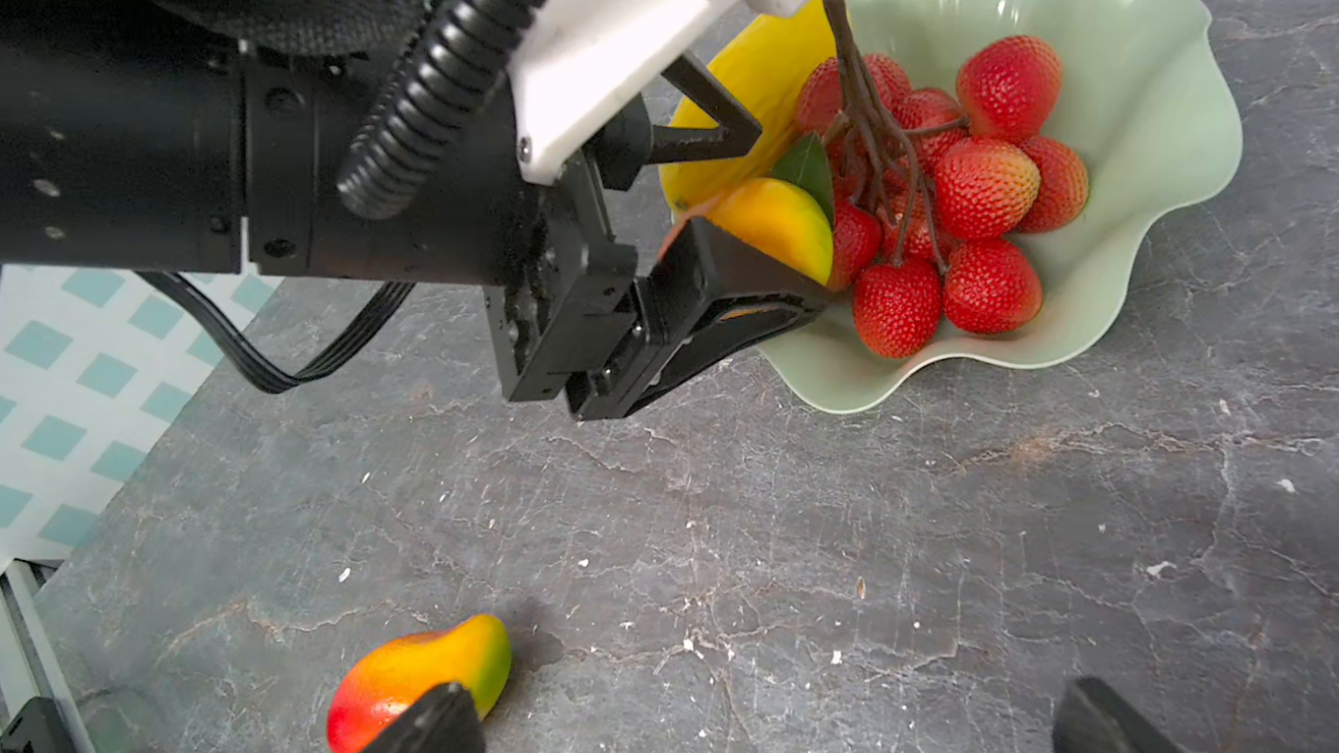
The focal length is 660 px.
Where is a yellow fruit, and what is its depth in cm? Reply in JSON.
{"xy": [773, 60], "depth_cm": 29.6}
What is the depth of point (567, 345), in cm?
17.7
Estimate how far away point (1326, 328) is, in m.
0.237
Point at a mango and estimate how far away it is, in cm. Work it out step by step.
Position in the image: (464, 655)
Edges: (328, 713), (510, 657)
Size in pixels = √((510 − 328)² + (713 − 657)²) = 190 px
Physical size ≈ 7.8 cm
Depth = focal length × physical size / size in pixels = 660 × 7.8 / 190 = 27.1 cm
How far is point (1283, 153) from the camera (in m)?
0.276
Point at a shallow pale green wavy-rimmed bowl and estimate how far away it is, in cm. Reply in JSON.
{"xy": [1147, 117], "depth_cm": 25.7}
